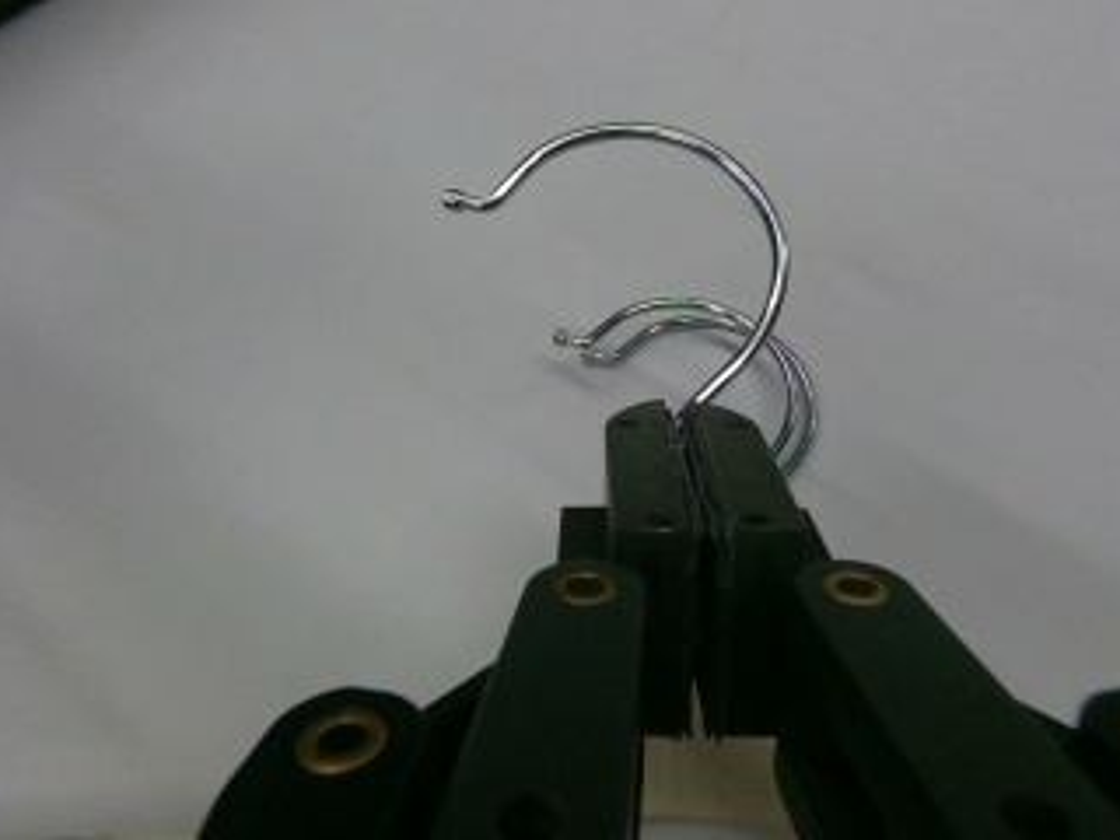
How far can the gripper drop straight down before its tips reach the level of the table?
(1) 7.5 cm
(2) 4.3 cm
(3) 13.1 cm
2

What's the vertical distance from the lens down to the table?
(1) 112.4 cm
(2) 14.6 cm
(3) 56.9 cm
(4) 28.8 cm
2

